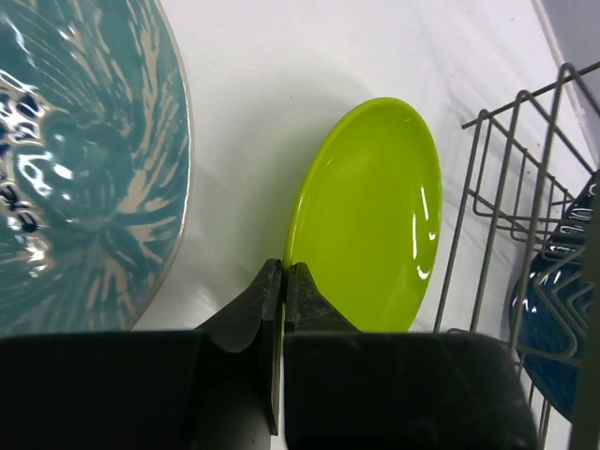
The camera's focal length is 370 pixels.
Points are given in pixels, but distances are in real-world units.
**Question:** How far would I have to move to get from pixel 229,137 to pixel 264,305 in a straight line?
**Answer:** 10.1 centimeters

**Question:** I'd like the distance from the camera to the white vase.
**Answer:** I can't tell, because I don't see any white vase.

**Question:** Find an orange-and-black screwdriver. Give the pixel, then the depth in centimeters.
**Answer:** I can't spot any orange-and-black screwdriver.

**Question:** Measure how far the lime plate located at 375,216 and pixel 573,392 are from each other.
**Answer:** 21.6 centimeters

